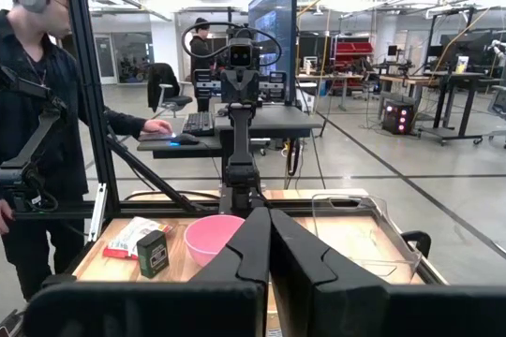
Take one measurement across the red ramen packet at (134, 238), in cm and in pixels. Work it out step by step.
Actual size ≈ 12.4 cm
Edges: (112, 257), (155, 221)
Size in the image = sqrt((155 - 112)^2 + (257 - 221)^2) = 56 px
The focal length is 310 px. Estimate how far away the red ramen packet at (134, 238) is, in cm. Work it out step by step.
Distance from the camera = focal length * actual size / size in the image = 310 * 12.4 / 56 = 68.6 cm
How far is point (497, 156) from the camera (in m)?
3.727
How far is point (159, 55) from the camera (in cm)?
487.9
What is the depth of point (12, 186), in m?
0.748
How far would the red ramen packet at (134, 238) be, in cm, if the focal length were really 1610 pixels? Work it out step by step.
Distance from the camera = focal length * actual size / size in the image = 1610 * 12.4 / 56 = 356.5 cm
